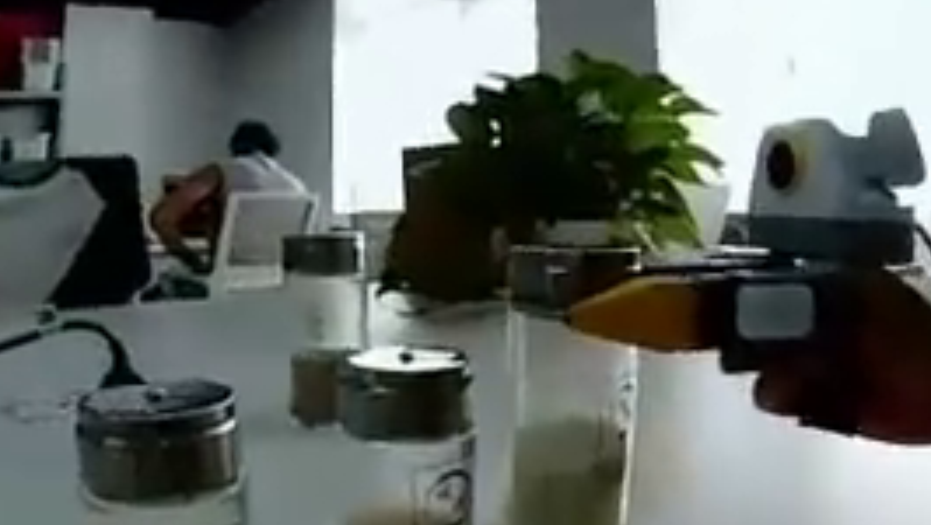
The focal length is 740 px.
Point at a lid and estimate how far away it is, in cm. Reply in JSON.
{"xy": [397, 390], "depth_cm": 22.0}
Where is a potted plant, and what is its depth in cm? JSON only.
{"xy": [582, 152], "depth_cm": 90.2}
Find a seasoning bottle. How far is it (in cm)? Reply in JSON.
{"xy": [162, 477], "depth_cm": 17.1}
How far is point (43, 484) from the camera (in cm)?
35.4
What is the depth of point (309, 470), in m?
0.386
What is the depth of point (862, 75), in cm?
188.0
